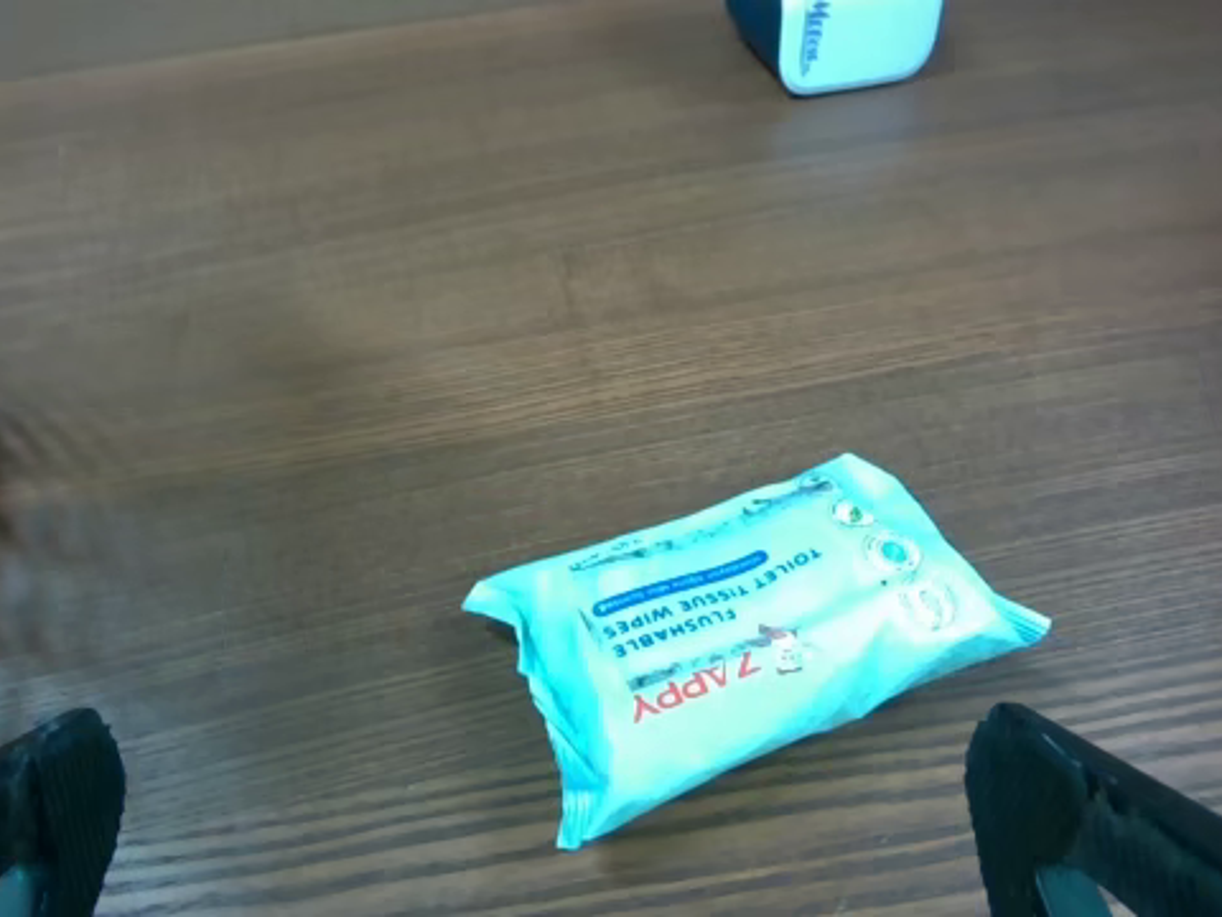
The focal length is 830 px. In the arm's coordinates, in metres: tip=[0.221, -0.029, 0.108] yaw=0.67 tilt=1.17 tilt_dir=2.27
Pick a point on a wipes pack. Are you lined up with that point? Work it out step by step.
Wipes pack: at (731, 627)
Going straight down, the gripper lands: below the image
Gap right in the image: about 0.041 m
Gap up in the image: about 0.067 m
Image right, in the arm's axes = (cos(yaw), sin(yaw)) = (cos(0.67), sin(0.67)) = (0.784, 0.621)
Image up, in the arm's axes = (-sin(yaw), cos(yaw)) = (-0.621, 0.784)
Move = gap right * image right + gap up * image up = 0.041 * (0.784, 0.621) + 0.067 * (-0.621, 0.784) = (-0.009, 0.078) m
New position = tip + move = (0.221, -0.029) + (-0.009, 0.078) = (0.212, 0.049) m
Length of the move = sqrt((-0.009)^2 + 0.078^2) = 0.079 m
Lined up (within 0.02 m)? 0.079 >= 0.02, so no
